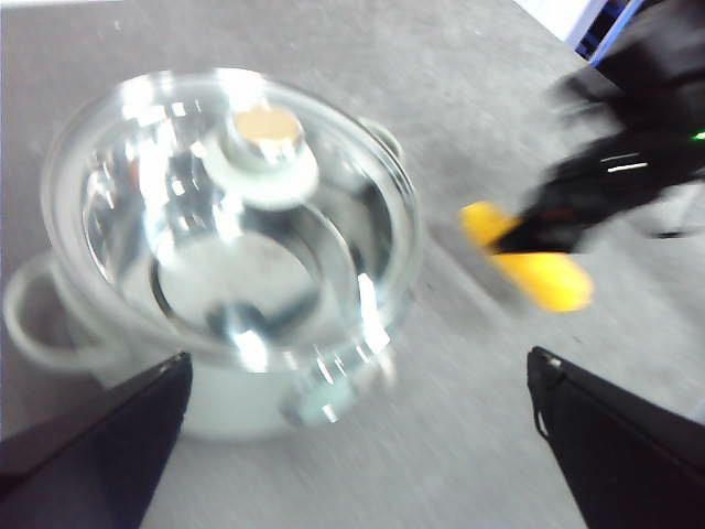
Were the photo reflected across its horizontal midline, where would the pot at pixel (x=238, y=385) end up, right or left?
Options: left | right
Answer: left
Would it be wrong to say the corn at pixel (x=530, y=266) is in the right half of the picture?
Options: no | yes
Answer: no
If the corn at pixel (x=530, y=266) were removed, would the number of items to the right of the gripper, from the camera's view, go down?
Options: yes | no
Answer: yes
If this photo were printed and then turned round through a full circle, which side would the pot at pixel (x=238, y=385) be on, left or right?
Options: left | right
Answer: left
